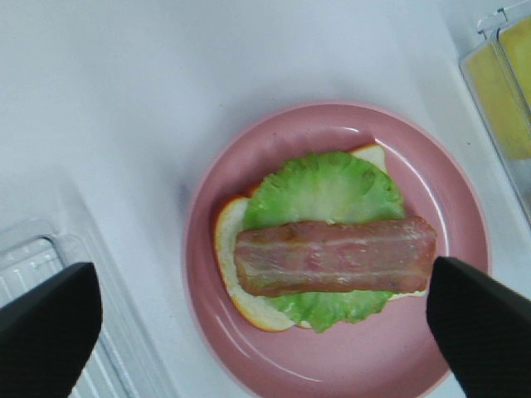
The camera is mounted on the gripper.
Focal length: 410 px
hand-cam up/down offset from the tool axis to the pink plate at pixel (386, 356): 14.9 cm down.
required lateral move for the bacon: Right.
the pink plate side-to-side offset from the gripper axis: 8.9 cm to the right.
sideways move to the lettuce at pixel (333, 186): 4.8 cm to the right.
